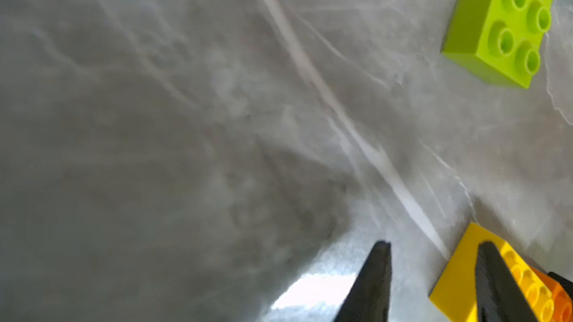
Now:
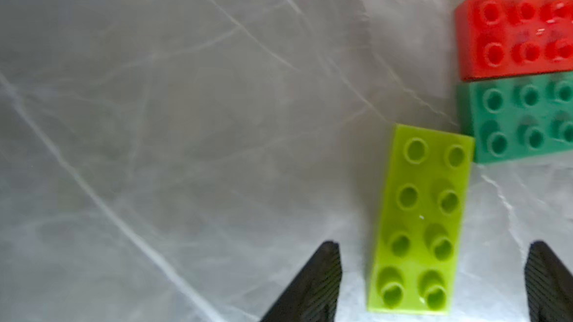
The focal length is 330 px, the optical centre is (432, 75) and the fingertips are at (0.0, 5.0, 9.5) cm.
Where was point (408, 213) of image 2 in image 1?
out of view
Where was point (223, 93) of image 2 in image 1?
out of view
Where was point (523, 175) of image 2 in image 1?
[560, 14]
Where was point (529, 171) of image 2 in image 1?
[563, 12]
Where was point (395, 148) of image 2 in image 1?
out of view
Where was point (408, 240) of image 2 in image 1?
out of view
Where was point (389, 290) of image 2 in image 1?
[505, 36]
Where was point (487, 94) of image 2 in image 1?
out of view
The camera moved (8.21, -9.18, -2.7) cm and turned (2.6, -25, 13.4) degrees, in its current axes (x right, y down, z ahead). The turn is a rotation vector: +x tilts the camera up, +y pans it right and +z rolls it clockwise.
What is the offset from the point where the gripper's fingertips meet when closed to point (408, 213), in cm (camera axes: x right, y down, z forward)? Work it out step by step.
In image 1: out of view, so can't triangulate
Depth ≈ 12.7 cm
Right of the camera ≈ -0.9 cm
Down from the camera ≈ 5.0 cm
From the fingertips = (right, down, depth) − fingertips = (-0.9, 5.0, 12.7) − (0.0, 5.0, 9.5) = (-0.9, 0.0, 3.2) cm
Between the fingers? no
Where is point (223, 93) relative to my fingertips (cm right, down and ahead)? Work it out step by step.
In image 1: out of view, so can't triangulate
Depth ≈ 13.0 cm
Right of the camera = (x − centre x) × depth / focal length = (223 − 432) × 13.0 / 330 = -8.2 cm
Down from the camera = (y − centre y) × depth / focal length = (93 − 75) × 13.0 / 330 = 0.7 cm
From the fingertips = (right, down, depth) − fingertips = (-8.2, 0.7, 13.0) − (0.0, 5.0, 9.5) = (-8.2, -4.3, 3.5) cm
Between the fingers? no
